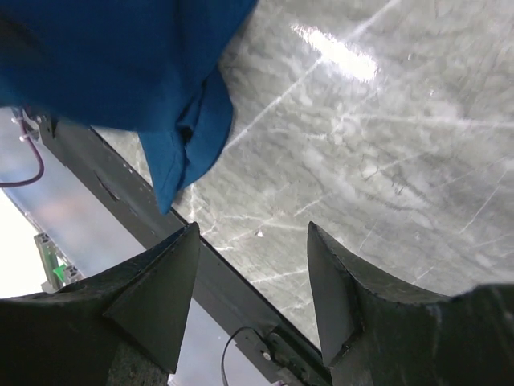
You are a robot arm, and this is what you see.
the blue cloth at pixel column 127, row 64 ahead of fingertips along the approach axis:
92 mm
lateral gap from the jaws to the blue cloth at pixel column 127, row 64:
Left by 75 mm
